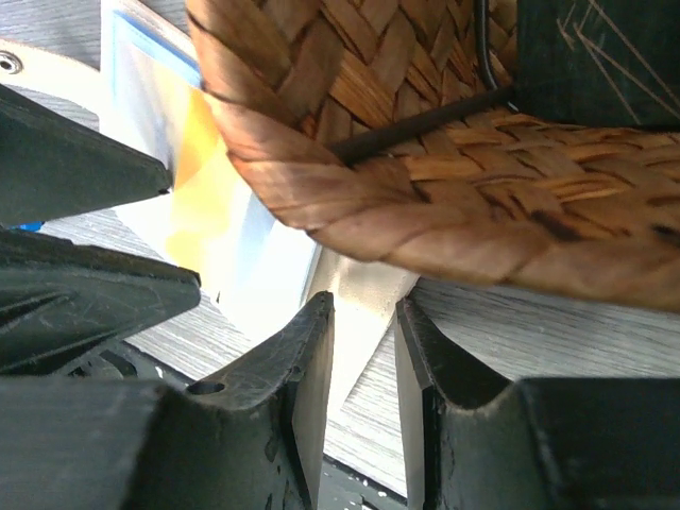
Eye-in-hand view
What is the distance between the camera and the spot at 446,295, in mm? About 138 millimetres
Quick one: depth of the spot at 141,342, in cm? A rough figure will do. About 30 centimetres
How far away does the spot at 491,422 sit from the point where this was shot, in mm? About 44 millimetres
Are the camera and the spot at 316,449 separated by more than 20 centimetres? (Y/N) N
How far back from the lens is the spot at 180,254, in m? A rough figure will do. About 0.21 metres
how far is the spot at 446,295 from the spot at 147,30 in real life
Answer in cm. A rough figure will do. About 15 centimetres
